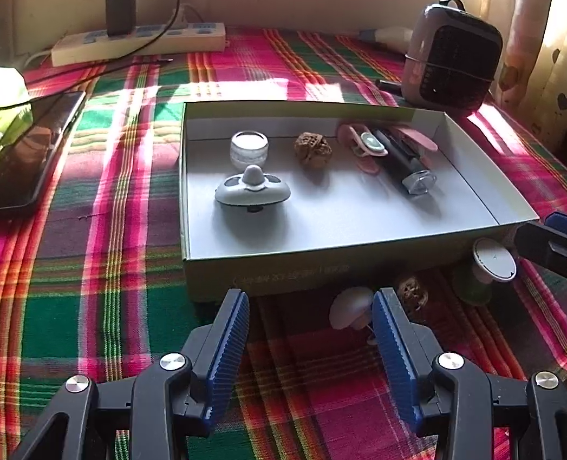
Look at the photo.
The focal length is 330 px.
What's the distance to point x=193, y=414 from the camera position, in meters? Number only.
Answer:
0.067
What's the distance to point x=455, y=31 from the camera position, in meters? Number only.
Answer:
0.282
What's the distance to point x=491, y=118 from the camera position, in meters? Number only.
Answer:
0.406
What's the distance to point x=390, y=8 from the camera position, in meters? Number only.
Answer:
0.518
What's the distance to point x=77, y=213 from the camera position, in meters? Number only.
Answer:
0.189
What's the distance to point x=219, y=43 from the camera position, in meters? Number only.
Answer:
0.391
